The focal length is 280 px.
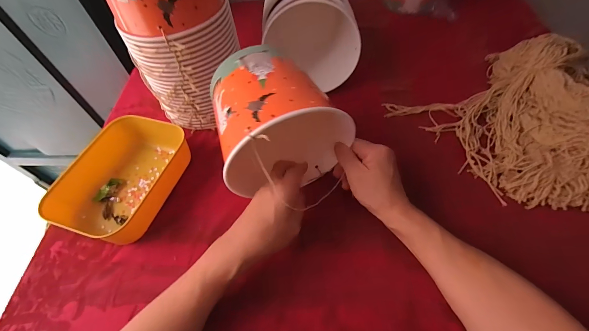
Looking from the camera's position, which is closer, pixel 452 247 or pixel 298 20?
pixel 452 247

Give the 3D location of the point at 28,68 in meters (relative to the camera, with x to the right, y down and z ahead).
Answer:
(-0.640, -0.234, 0.668)

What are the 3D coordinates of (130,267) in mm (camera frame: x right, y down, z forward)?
(-218, 136, 370)

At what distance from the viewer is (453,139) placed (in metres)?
0.448

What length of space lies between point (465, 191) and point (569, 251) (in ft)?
1.170

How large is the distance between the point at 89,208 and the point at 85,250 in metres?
0.064

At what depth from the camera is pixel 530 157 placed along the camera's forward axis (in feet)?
1.303

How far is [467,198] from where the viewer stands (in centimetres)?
41.5

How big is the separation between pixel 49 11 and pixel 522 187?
0.902 m

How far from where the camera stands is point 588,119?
383 millimetres

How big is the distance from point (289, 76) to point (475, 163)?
0.308 metres

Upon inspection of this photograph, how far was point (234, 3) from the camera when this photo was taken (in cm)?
71.4

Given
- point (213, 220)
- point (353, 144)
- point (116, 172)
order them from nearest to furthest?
point (353, 144)
point (213, 220)
point (116, 172)

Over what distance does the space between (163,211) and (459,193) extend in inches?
17.56

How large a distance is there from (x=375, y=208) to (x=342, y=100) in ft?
0.928

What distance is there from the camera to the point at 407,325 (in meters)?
0.317

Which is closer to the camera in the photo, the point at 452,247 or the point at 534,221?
the point at 452,247

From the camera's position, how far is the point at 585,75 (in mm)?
463

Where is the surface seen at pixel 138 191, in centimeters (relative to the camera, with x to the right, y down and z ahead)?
(-24.7, 4.2, 43.9)

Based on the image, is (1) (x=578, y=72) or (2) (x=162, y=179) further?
(1) (x=578, y=72)

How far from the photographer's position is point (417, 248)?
31.7 cm

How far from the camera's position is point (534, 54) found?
0.449 metres

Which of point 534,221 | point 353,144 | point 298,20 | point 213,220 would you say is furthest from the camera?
point 534,221
